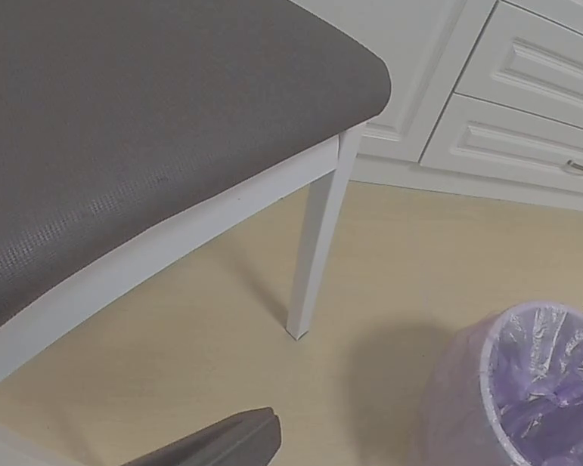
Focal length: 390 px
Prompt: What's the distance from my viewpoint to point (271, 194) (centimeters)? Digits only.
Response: 29.3

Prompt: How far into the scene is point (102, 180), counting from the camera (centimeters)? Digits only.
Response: 17.4

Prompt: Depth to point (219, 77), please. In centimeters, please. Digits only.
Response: 22.8

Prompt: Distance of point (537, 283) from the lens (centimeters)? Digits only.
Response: 70.1

